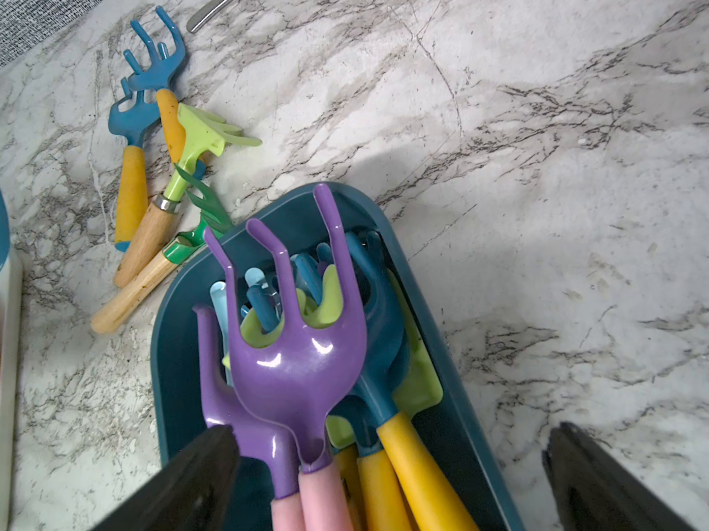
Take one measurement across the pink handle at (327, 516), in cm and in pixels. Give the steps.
Real size ≈ 1.8 cm
Opposite edges: (305, 523), (348, 511)
Size in the image = √((348 − 305)² + (523 − 511)²) = 45 px
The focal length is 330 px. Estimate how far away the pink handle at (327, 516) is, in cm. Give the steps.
Depth = focal length × real size ÷ size in the image = 330 × 1.8 ÷ 45 = 13.2 cm
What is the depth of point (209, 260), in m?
0.201
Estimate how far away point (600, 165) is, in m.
0.198
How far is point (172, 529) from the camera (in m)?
0.070
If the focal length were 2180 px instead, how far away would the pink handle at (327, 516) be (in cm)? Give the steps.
Depth = focal length × real size ÷ size in the image = 2180 × 1.8 ÷ 45 = 87.2 cm
